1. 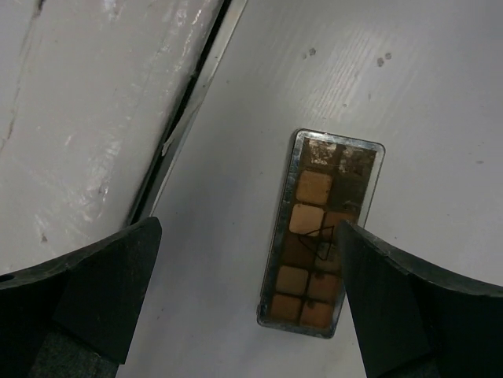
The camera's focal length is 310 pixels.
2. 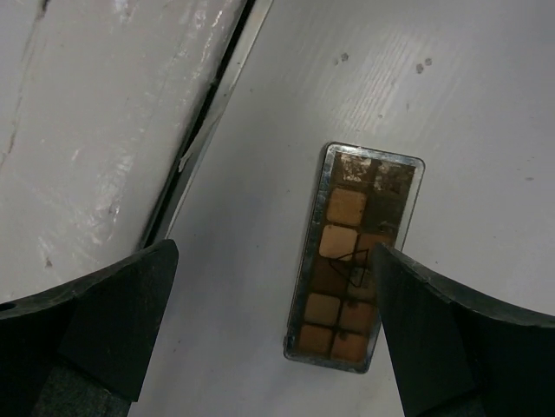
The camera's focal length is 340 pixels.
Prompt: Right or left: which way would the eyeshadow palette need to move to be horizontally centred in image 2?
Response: left

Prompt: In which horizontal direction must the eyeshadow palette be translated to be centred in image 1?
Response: left

